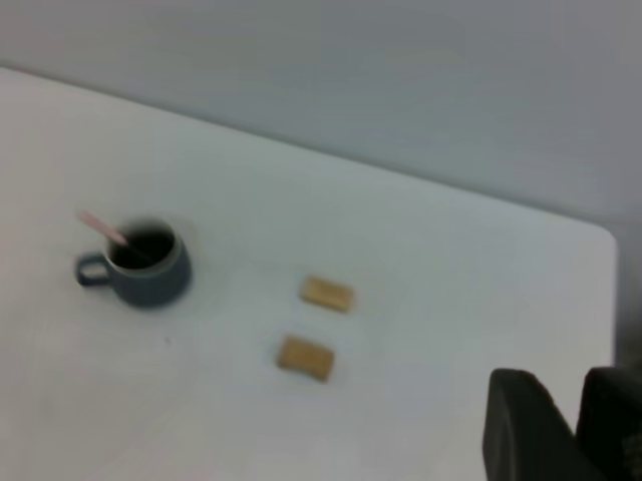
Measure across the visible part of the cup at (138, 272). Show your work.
Real span ≈ 8.7 cm
Edges: (117, 244), (163, 304)
Span in pixels = √((163 − 117)² + (304 − 244)²) = 76 px
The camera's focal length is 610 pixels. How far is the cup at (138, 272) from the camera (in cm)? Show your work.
Distance from the camera = focal length × real span / span in pixels = 610 × 8.7 / 76 = 69.8 cm
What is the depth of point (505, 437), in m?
0.111
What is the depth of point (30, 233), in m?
0.760
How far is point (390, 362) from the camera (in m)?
0.716
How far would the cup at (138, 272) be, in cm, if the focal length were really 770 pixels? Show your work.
Distance from the camera = focal length × real span / span in pixels = 770 × 8.7 / 76 = 88.1 cm
